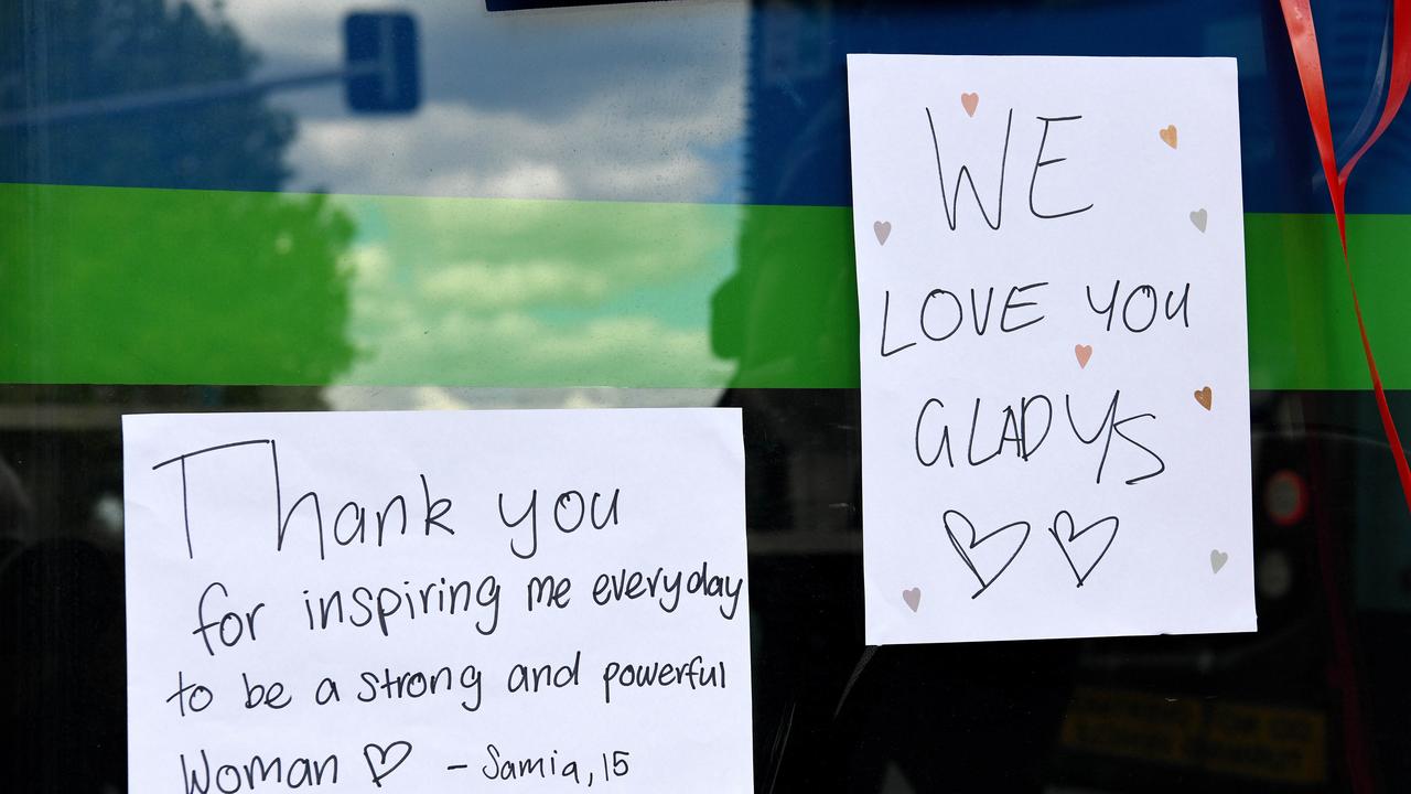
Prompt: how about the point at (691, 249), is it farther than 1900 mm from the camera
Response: No

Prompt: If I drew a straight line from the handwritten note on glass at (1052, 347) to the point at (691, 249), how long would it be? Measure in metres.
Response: 0.189 m

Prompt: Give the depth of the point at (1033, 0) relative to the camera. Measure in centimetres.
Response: 86.8 cm

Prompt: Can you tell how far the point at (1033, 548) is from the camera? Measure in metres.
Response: 0.868 m

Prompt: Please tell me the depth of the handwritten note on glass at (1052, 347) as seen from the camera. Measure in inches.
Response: 34.2 in

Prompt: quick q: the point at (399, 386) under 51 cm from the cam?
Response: No

